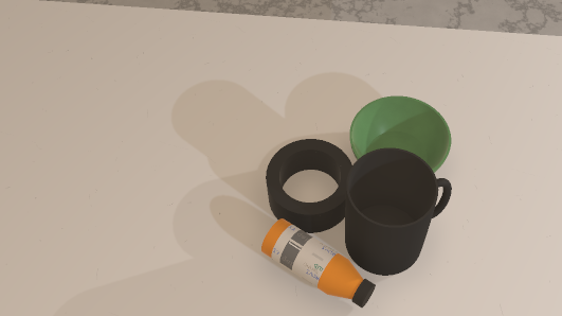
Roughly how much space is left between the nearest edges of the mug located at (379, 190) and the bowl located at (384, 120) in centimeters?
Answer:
About 0.6 centimeters.
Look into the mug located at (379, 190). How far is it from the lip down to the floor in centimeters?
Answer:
About 12.5 centimeters.
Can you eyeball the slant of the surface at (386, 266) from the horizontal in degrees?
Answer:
About 89 degrees.
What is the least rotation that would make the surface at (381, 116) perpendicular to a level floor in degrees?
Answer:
About 27 degrees.
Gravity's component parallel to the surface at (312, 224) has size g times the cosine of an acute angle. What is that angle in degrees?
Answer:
About 0 degrees.
